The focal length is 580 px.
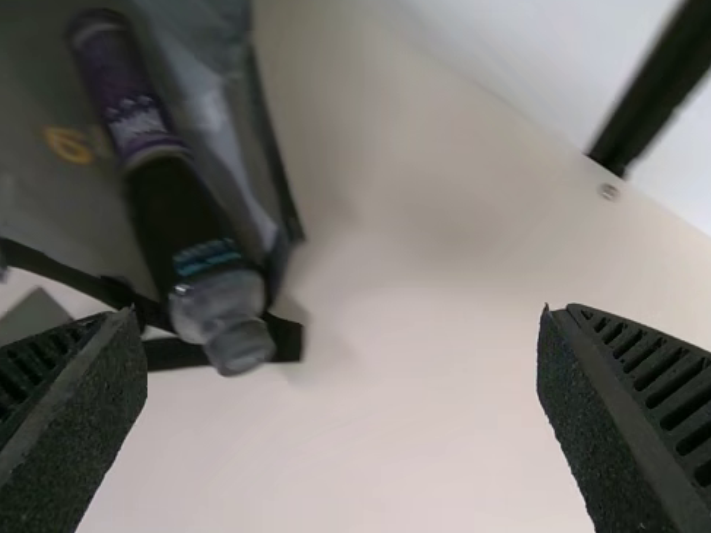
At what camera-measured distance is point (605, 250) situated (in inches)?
17.73

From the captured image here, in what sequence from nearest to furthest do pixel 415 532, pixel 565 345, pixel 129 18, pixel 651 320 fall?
pixel 565 345 → pixel 415 532 → pixel 651 320 → pixel 129 18

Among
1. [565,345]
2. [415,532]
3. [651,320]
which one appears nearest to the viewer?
[565,345]

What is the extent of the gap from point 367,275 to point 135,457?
209 mm

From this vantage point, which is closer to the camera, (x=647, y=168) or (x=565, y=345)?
(x=565, y=345)

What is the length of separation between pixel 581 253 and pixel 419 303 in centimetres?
13.8

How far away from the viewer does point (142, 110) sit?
0.437 m

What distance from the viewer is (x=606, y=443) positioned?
8.0 cm

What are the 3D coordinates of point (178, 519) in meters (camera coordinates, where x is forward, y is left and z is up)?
(0.378, 0.117, -0.168)

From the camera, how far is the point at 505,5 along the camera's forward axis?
1.423 feet

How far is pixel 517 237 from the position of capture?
456 millimetres

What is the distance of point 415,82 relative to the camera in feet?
1.691

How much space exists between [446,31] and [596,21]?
14.3 cm

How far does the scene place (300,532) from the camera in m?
0.374

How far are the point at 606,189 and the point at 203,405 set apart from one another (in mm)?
363

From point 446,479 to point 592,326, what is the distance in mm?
315

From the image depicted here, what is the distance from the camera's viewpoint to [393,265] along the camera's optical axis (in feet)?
1.466

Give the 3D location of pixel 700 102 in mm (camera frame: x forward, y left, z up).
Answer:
(378, -233, 111)

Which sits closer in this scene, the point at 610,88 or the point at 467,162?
the point at 610,88

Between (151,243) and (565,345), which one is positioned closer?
(565,345)

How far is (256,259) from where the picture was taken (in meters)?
0.396

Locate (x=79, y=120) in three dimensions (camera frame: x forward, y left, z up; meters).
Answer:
(0.472, 0.221, 0.117)

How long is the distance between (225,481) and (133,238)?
179 millimetres
